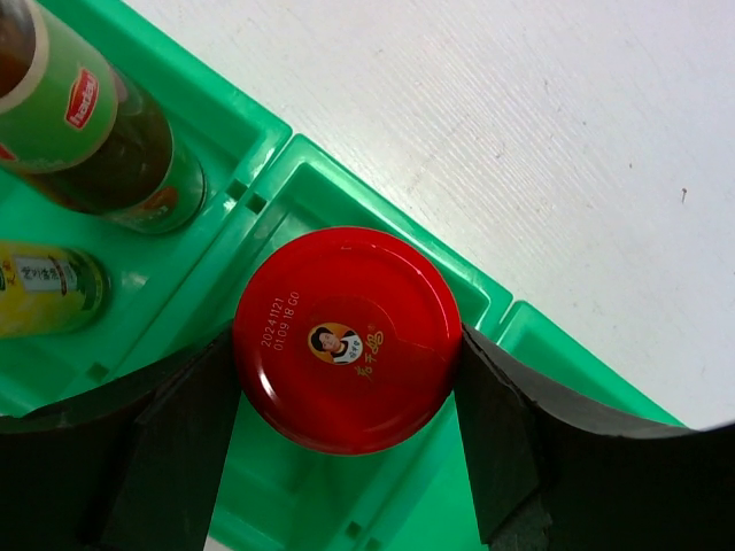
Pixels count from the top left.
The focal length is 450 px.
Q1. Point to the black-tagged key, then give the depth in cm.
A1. Not found.

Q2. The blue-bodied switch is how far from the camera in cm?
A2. Not found.

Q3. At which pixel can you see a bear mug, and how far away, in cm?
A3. Bear mug not visible.

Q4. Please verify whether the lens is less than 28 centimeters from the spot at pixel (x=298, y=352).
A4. Yes.

